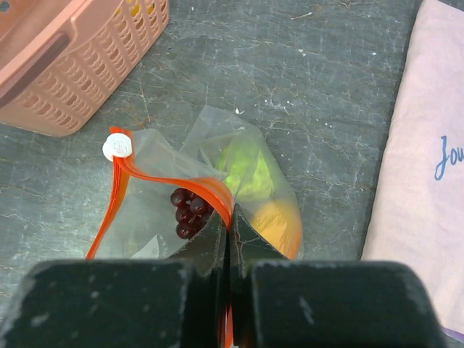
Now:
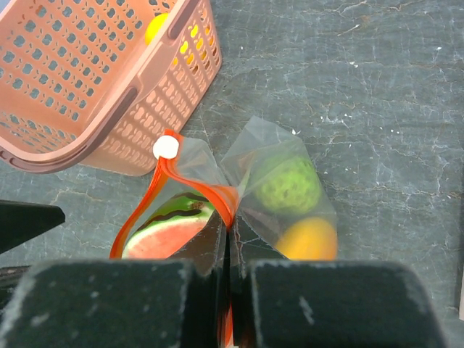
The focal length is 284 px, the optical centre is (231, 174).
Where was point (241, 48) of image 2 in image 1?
[192, 8]
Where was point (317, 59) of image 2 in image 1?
[268, 39]
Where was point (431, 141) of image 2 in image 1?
[355, 138]
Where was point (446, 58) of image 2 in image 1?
[378, 64]
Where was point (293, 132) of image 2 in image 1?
[237, 111]
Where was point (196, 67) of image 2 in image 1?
[141, 21]
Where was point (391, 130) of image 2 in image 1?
[326, 124]
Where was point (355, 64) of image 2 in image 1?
[303, 53]
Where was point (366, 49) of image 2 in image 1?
[315, 40]
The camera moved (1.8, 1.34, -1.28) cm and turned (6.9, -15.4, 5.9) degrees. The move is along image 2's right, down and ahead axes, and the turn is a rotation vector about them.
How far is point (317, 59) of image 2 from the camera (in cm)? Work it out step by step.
Match in image 1: (268, 39)
Lens distortion: small
Corrected for the turn = (268, 39) rotated by (-6.9, 15.4, -5.9) degrees = (333, 65)
Parallax in x = 333 - 317 = 16 px
Pixels from centre = 333 - 231 = 102 px
Depth = (focal length · move right - pixels from centre · move ahead) / parallax = (284 · 1.8 - 102 · (-1.28)) / 16 = (511.2 - (-130.56)) / 16 = 641.76 / 16 = 40.1 cm
